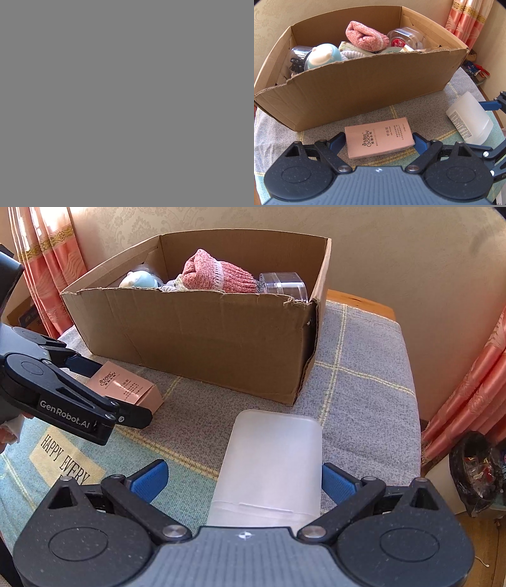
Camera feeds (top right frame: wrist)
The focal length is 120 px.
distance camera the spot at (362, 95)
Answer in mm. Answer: 132 millimeters
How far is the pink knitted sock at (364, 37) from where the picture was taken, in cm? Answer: 15.4 centimeters
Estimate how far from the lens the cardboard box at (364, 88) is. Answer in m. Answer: 0.119 meters
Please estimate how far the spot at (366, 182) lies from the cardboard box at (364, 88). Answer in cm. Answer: 9.1 centimeters
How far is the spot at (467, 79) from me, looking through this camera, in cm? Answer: 24.0 centimeters
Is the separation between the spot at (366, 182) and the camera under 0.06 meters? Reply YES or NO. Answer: YES
